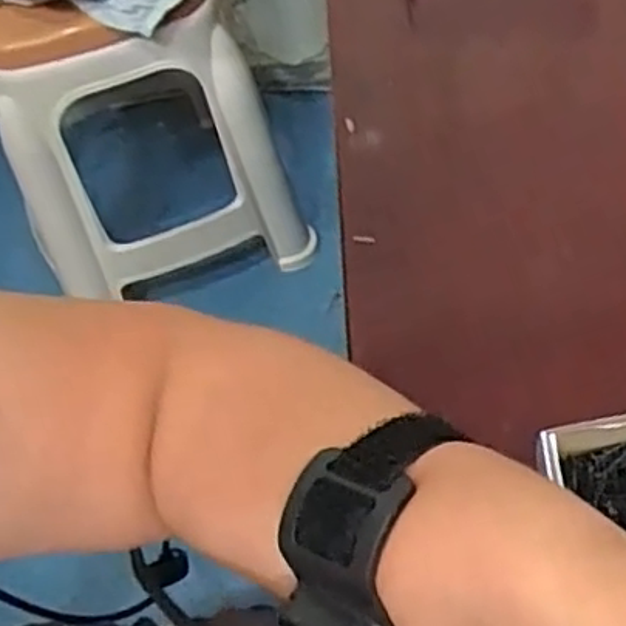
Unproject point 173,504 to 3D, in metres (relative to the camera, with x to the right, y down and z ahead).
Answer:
(-0.045, 0.063, 0.295)

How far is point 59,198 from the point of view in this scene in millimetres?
1176

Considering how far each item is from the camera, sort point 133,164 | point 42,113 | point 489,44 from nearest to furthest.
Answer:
point 489,44 < point 42,113 < point 133,164

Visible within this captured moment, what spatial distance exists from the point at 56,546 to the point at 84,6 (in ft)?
2.639

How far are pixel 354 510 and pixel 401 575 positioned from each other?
22 millimetres

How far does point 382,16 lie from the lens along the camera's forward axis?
0.638 meters

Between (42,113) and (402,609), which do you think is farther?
(42,113)

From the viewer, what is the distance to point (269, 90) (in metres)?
1.562

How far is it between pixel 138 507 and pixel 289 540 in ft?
0.260

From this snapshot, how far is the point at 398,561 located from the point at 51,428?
12.1 cm

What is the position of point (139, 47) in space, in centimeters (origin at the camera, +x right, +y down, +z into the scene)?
(-18.9, -29.4, 101.5)

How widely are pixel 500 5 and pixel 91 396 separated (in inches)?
17.51

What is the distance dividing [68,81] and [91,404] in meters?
0.855

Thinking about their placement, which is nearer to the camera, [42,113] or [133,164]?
[42,113]

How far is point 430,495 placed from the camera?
0.230 meters

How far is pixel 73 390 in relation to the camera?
28.8 centimetres

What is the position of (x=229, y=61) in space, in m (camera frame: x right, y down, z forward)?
(-0.099, -0.307, 1.105)

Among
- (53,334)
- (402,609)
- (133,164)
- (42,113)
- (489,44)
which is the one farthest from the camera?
(133,164)

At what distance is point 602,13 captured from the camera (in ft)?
1.994

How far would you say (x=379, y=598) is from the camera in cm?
23.3

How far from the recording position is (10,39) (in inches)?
40.25

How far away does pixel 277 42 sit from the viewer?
1379 millimetres
